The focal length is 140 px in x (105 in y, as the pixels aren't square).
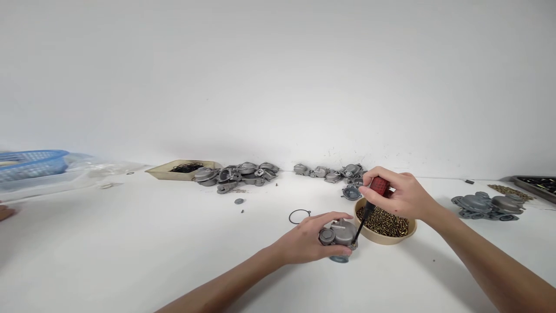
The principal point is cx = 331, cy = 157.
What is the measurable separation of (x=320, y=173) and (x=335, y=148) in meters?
0.15

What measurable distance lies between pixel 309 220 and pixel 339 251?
0.08 metres

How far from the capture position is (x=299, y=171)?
1.892ft

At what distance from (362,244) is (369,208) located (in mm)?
171

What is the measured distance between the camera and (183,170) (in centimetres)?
56.9

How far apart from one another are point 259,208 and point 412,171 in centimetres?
61.0

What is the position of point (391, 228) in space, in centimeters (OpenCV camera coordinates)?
(14.8, 23.3, 34.2)

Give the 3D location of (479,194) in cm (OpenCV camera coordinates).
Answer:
(42.0, 14.4, 39.3)

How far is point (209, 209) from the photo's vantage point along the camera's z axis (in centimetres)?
39.9

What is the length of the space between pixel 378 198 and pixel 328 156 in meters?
0.39

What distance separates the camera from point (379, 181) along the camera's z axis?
8.09 inches

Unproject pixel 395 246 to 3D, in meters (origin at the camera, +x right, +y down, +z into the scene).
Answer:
(0.145, 0.271, 0.315)

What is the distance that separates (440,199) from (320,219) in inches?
18.39

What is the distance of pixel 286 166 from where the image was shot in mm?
612

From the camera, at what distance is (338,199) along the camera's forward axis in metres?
0.46

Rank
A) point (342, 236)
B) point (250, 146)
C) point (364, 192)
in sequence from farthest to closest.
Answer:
point (250, 146) > point (342, 236) > point (364, 192)

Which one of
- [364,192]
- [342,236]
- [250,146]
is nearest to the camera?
[364,192]

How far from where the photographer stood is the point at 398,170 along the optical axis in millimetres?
601

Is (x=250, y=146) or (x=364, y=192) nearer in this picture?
(x=364, y=192)

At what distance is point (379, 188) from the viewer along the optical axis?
0.674 feet

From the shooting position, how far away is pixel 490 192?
0.53 meters

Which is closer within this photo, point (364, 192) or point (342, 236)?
point (364, 192)
